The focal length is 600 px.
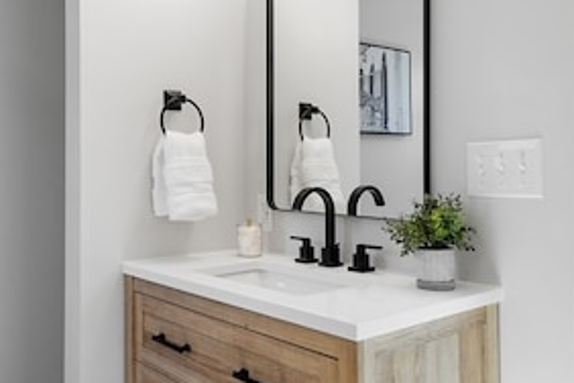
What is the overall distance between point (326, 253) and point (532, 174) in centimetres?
64

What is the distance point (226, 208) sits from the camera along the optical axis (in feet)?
7.05

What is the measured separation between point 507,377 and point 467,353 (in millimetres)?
138

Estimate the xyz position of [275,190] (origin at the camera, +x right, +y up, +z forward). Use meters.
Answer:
(-0.04, 0.01, 2.05)

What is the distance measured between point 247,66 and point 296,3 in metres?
0.31

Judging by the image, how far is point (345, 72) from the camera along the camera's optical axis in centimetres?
181

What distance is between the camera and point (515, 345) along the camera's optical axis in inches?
57.6

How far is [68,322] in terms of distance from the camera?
1.87m

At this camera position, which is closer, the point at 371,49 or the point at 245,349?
the point at 245,349

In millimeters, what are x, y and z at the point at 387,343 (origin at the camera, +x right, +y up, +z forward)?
(194, -295, 1225)

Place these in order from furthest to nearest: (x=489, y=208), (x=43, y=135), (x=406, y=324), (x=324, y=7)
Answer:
(x=43, y=135), (x=324, y=7), (x=489, y=208), (x=406, y=324)

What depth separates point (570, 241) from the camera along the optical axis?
4.46ft

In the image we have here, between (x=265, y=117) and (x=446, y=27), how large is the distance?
733 mm

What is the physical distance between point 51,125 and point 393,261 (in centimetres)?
142

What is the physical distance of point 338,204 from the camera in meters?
1.85

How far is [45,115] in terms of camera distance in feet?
7.46

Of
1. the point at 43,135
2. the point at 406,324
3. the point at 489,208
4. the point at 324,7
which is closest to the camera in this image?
the point at 406,324

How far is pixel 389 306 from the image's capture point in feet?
4.28

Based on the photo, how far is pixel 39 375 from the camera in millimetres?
2318

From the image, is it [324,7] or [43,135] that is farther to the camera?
[43,135]

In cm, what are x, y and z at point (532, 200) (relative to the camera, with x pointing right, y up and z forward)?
(55, -2, 142)

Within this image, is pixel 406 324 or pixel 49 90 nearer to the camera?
pixel 406 324

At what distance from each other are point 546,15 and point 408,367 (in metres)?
0.83
